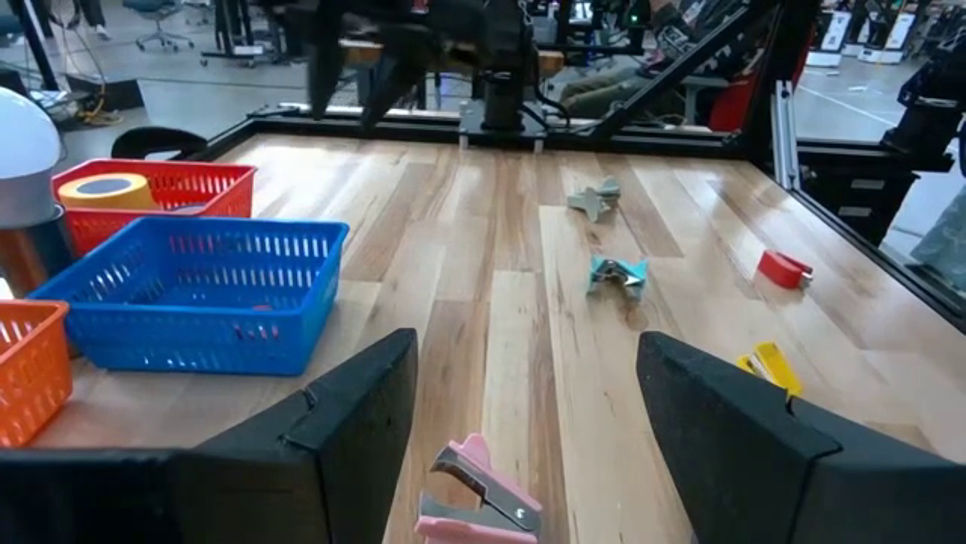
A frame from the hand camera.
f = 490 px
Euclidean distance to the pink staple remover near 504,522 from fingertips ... 5.6 in.
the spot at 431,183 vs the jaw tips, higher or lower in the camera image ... Higher.
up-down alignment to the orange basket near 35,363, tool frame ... Down by 2.7 in.
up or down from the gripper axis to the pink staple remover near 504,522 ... Down.
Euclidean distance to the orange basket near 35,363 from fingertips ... 10.8 in.
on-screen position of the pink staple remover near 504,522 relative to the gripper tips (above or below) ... Below.
